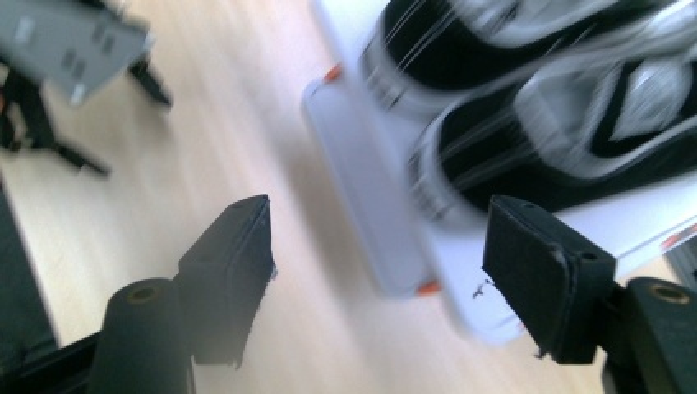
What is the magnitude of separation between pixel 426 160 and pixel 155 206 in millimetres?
265

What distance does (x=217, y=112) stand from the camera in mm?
357

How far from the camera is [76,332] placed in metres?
0.306

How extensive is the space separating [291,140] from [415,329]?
0.226 metres

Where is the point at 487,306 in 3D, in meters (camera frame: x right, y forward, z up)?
(0.080, 0.204, -0.063)

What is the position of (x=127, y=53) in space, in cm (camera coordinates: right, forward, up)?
(-15.6, 25.0, 10.1)

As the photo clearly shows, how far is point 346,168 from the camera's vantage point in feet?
1.193

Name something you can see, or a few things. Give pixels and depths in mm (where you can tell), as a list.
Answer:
- sneakers (526, 123)
- white shelf (370, 189): 364 mm

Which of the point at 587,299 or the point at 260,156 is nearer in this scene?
the point at 587,299

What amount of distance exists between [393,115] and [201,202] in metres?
0.220

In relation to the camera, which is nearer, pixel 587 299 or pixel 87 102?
pixel 587 299

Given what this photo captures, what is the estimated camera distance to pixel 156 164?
34.0 centimetres

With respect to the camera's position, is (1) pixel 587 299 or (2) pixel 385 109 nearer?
(1) pixel 587 299

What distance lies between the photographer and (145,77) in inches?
11.76

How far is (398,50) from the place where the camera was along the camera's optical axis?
180mm

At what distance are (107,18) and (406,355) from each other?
14.39 inches

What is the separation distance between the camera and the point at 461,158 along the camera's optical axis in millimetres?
189

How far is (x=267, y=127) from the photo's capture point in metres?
0.363
